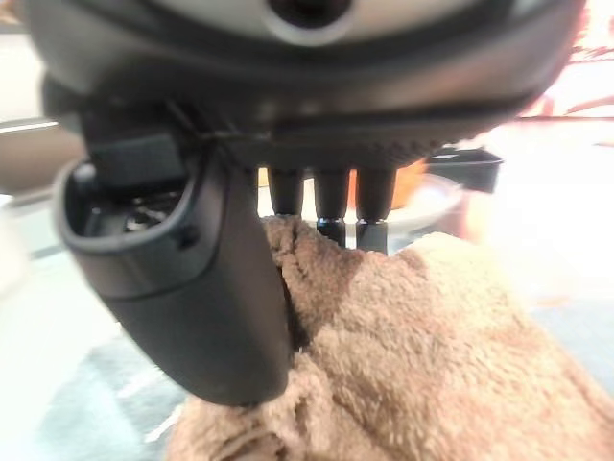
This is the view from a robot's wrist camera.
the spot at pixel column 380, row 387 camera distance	8 cm
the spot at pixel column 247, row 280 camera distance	6 cm
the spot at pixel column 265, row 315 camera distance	7 cm
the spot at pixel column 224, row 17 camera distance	4 cm
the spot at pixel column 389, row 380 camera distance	8 cm
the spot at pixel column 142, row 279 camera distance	5 cm
